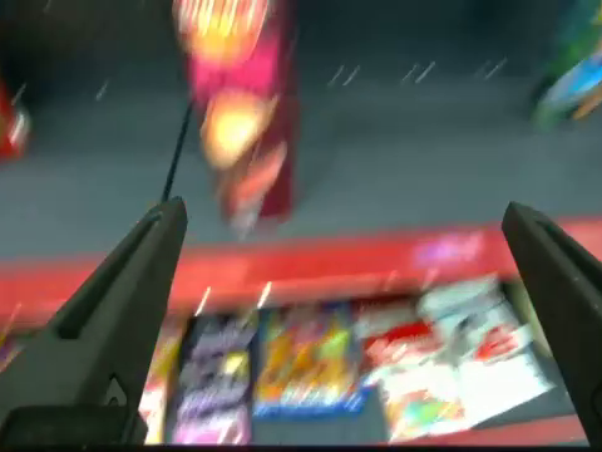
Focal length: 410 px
1. Pick the farther one: the surface at (383,315) or the surface at (162,62).
the surface at (383,315)
2. Which of the surface at (58,298) or the surface at (438,373) is the shorter distance from the camera?
the surface at (58,298)
3. The surface at (403,381) vs the surface at (375,205): is the first one nearer the camera? Write 1 for yes and 0 for no.
0
